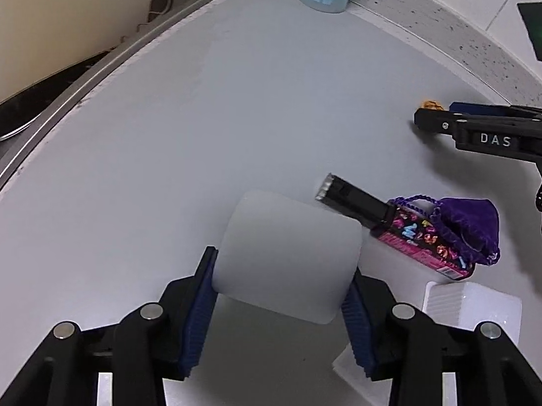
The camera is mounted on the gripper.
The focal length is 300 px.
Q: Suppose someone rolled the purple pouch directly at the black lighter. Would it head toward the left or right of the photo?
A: left
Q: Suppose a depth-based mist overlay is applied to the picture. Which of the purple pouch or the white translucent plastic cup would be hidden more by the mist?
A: the purple pouch
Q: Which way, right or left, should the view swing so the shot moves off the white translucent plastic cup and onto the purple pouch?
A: right
